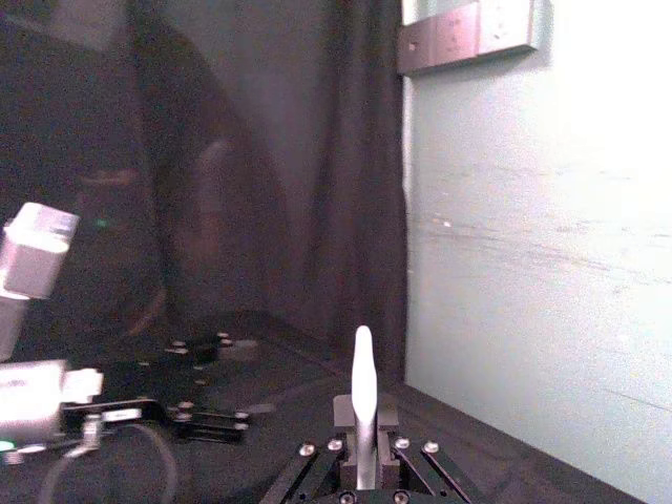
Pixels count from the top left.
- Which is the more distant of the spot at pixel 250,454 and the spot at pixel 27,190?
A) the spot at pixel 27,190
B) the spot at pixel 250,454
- A) the spot at pixel 27,190
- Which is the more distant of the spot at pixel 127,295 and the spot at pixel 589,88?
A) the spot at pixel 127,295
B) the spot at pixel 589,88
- A) the spot at pixel 127,295
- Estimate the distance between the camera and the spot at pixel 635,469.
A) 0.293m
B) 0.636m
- B) 0.636m
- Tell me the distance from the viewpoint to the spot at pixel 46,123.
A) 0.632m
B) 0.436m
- A) 0.632m
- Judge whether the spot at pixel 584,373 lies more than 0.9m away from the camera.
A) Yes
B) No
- B) No
